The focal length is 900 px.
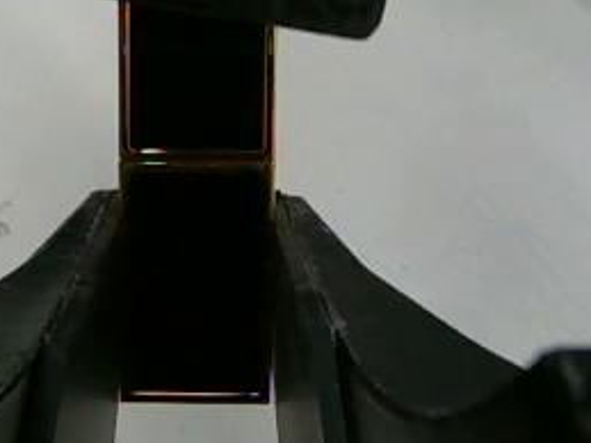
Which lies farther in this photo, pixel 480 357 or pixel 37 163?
pixel 37 163

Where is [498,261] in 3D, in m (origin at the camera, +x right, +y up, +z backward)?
(0.076, -0.014, -0.355)

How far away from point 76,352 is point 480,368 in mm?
38

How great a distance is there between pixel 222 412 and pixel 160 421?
0.023m

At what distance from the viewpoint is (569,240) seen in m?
0.357

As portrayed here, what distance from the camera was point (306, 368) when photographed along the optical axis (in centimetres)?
8.5

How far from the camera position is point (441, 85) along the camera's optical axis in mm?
393

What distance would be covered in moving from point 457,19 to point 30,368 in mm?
360

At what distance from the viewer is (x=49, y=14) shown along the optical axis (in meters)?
0.433

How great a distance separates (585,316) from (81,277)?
0.896ft

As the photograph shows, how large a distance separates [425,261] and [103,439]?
255mm

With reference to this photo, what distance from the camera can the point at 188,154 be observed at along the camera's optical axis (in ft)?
0.416

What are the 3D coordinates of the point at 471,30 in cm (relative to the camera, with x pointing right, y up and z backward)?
(7.8, 8.5, -40.5)

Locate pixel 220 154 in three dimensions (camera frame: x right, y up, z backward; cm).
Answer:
(-1.1, 1.0, -12.7)

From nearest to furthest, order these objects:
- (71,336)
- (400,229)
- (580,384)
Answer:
(580,384), (71,336), (400,229)

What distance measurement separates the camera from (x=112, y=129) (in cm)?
39.8

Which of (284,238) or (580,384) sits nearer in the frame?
(580,384)

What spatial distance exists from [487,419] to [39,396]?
0.042 metres

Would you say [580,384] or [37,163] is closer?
[580,384]

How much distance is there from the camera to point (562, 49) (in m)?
0.396

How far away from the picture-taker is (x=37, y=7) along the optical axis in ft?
1.429

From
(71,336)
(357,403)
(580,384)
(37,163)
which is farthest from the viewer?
(37,163)

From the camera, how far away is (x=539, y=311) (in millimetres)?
345
